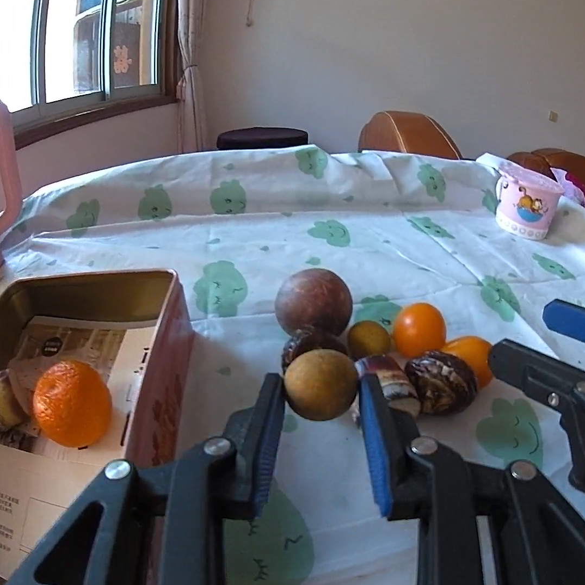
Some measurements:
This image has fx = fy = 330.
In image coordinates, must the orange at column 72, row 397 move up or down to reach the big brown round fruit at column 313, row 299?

up

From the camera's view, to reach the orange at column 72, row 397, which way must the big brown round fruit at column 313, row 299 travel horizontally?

left

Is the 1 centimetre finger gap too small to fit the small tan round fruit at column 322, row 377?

yes

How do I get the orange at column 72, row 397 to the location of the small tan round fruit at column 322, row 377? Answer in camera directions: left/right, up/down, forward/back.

11.8 centimetres to the right, then 2.0 centimetres up, then 1.1 centimetres back

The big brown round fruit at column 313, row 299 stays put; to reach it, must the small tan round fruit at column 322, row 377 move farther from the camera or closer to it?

farther

